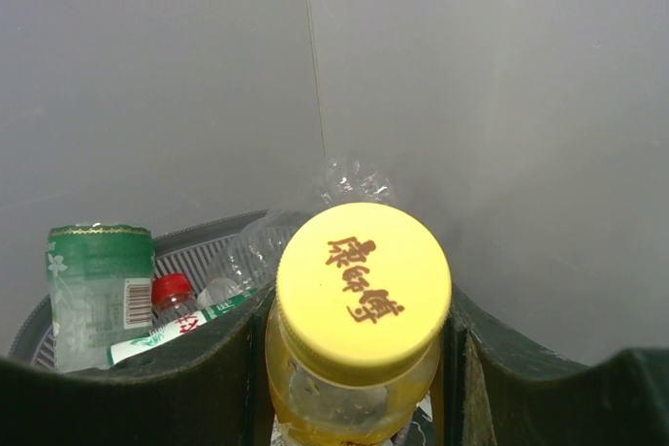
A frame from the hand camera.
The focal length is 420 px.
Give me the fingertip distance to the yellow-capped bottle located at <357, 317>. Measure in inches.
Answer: 2.5
